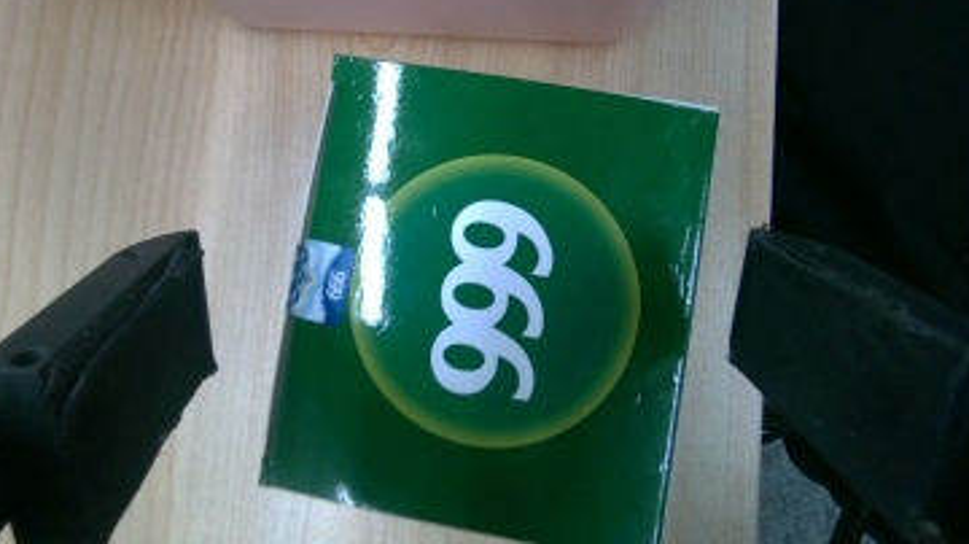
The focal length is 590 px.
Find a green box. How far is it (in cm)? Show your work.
Position in the image: (483, 362)
Edges: (293, 276), (687, 333)
Size in the image = sqrt((687 - 293)**2 + (333 - 276)**2) = 398 px
Physical size ~ 7.4 cm
Distance = focal length * physical size / size in the image = 590 * 7.4 / 398 = 11.0 cm
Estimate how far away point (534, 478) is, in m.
0.106
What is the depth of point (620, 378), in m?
0.107
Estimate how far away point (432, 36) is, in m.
0.195
